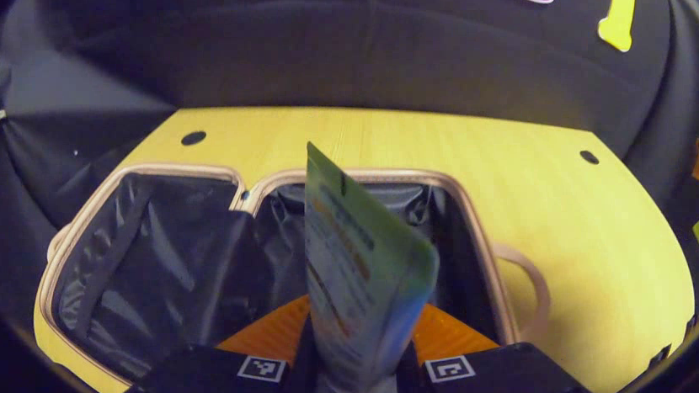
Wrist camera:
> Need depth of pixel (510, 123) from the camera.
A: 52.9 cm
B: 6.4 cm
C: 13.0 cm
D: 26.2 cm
A
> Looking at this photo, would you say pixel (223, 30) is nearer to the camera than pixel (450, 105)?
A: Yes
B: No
A
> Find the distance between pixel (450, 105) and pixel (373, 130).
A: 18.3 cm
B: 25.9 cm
A
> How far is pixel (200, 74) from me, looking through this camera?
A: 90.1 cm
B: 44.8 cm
B
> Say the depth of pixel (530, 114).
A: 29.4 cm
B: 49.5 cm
B
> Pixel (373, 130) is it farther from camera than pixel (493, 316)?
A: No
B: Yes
B
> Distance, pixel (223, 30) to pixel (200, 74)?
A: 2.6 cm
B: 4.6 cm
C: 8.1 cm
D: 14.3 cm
D
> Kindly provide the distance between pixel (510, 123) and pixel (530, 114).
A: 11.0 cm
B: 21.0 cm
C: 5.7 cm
C
